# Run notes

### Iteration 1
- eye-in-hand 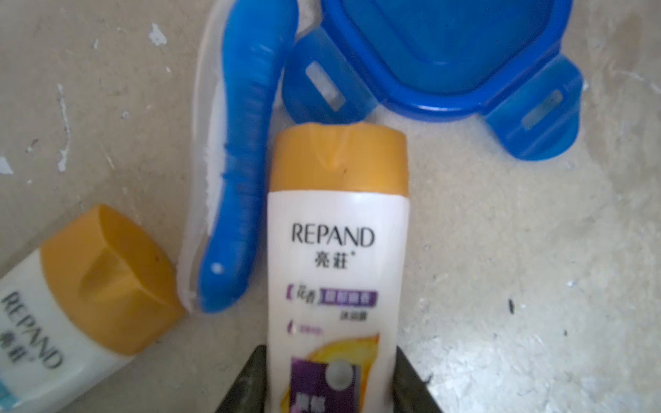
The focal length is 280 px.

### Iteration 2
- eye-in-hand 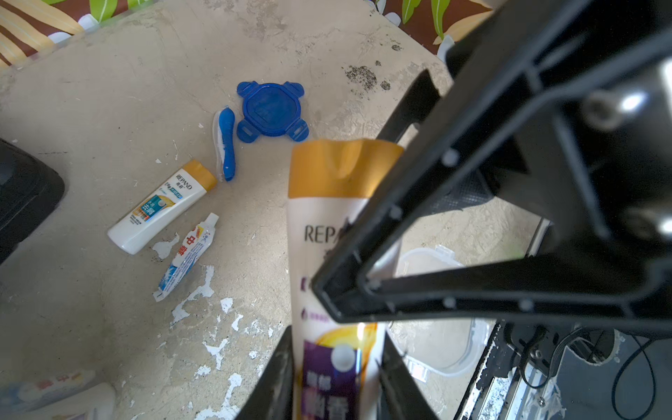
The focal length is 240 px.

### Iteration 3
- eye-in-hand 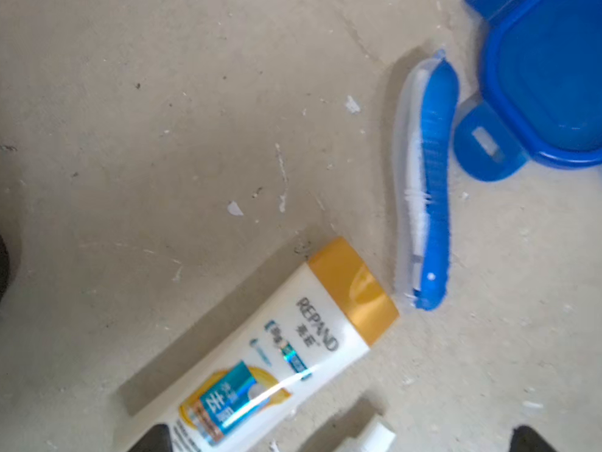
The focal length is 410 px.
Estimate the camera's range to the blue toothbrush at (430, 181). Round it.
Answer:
Approximately 17 centimeters
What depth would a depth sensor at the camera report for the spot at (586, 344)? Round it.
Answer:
Approximately 18 centimeters
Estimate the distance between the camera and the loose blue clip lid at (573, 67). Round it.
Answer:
Approximately 18 centimeters
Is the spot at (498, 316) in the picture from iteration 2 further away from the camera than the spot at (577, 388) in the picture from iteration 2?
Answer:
No
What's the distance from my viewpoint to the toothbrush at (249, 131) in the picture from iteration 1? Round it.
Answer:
Approximately 9 centimeters
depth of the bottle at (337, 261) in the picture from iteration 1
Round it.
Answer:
Approximately 7 centimeters
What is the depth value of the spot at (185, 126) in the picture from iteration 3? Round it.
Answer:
Approximately 20 centimeters
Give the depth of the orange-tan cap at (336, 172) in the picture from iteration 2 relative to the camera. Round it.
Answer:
Approximately 7 centimeters
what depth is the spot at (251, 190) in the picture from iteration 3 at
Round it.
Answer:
Approximately 19 centimeters
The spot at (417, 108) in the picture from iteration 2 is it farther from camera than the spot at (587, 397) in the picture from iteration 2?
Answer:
No
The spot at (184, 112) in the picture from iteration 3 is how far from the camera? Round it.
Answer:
Approximately 20 centimeters
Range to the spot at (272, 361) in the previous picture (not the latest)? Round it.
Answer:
Approximately 7 centimeters
